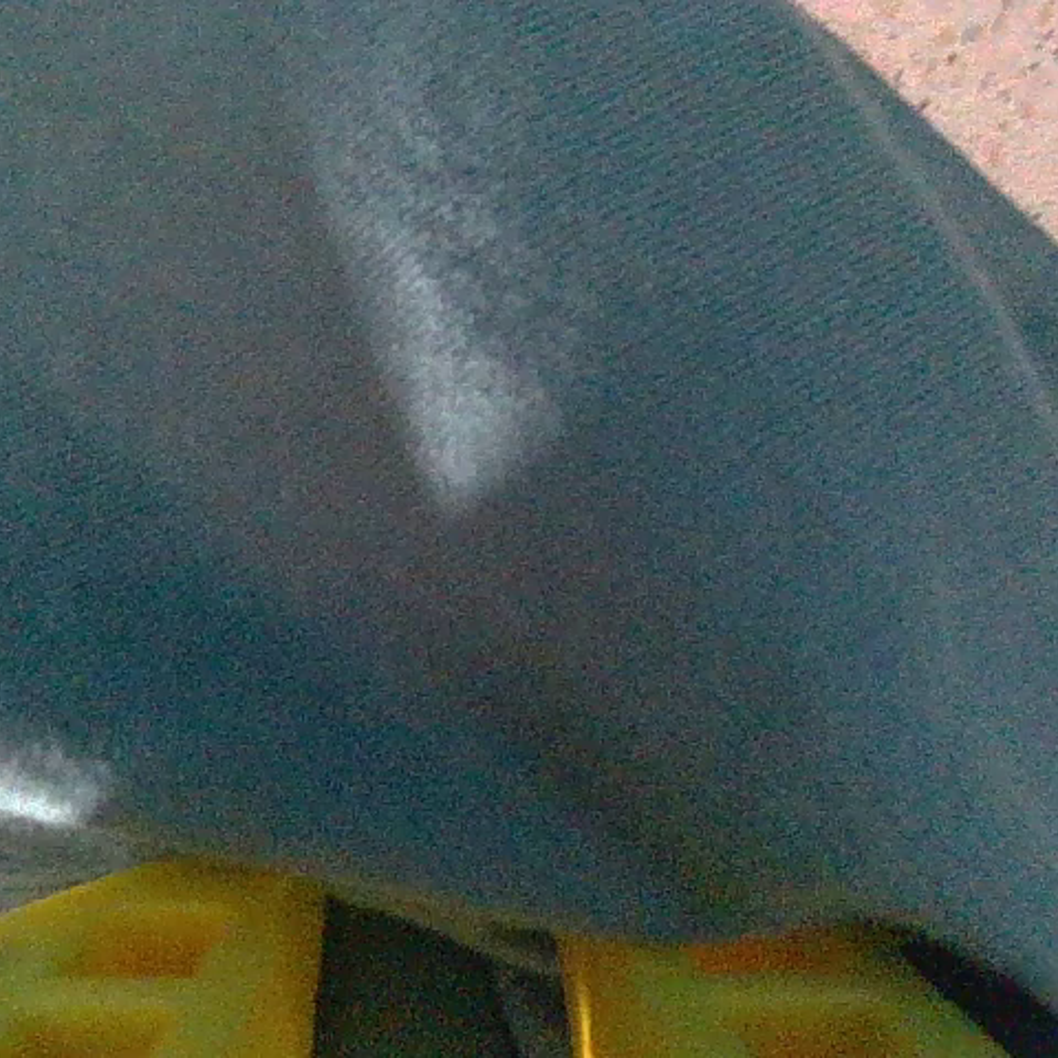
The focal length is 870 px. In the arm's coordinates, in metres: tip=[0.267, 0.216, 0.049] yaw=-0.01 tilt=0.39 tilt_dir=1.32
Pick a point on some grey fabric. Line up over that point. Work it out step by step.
Grey fabric: at (508, 457)
Going straight down, the gripper lands at: (439, 858)
Gap right in the picture ≈ 0.005 m
Gap up in the picture ≈ 0.043 m
Picture right, in the arm's axes = (cos(yaw), sin(yaw)) = (cos(-0.01), sin(-0.01)) = (1.000, -0.010)
Picture up, in the arm's axes = (-sin(yaw), cos(yaw)) = (0.010, 1.000)
Move = gap right * picture right + gap up * picture up = 0.005 * (1.000, -0.010) + 0.043 * (0.010, 1.000) = (0.005, 0.043) m
New position = tip + move = (0.267, 0.216) + (0.005, 0.043) = (0.272, 0.259) m
Length of the move = sqrt(0.005^2 + 0.043^2) = 0.043 m
Lined up before moving (within 0.02 m)? 0.043 >= 0.02, so no
